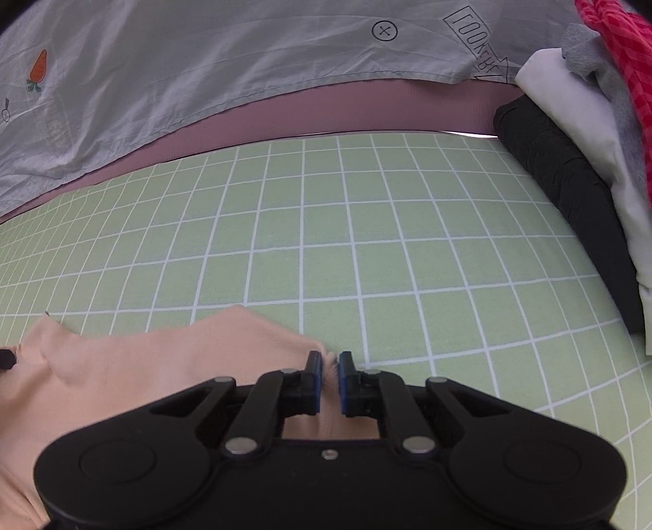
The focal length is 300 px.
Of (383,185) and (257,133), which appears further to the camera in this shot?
(257,133)

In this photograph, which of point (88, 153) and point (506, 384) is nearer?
point (506, 384)

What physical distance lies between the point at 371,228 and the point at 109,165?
368 mm

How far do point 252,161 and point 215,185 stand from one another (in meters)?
0.05

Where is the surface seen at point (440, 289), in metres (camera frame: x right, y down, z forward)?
(0.073, 0.004, 0.197)

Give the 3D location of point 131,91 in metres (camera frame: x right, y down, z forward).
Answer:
(-0.249, -0.236, 0.257)

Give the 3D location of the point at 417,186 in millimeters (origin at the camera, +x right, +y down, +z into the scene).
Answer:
(78, -88, 260)

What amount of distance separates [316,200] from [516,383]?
0.683ft

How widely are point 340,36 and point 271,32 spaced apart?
0.248 ft

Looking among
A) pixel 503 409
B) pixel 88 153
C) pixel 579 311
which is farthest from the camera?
pixel 88 153

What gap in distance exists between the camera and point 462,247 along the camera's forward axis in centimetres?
21.7

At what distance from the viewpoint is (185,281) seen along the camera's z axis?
21.1 cm

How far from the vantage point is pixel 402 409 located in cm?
6.9

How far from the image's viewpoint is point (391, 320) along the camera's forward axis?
0.18 meters

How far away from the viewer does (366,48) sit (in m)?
0.26

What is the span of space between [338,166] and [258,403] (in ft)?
0.84

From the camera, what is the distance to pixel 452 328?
0.18m

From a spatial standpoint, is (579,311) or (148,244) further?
(148,244)

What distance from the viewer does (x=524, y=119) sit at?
24.6cm

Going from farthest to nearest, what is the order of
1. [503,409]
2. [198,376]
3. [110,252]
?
1. [110,252]
2. [198,376]
3. [503,409]

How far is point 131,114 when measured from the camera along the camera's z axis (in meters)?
0.28

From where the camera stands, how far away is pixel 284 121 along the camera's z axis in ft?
1.03

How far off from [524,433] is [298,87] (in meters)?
0.36
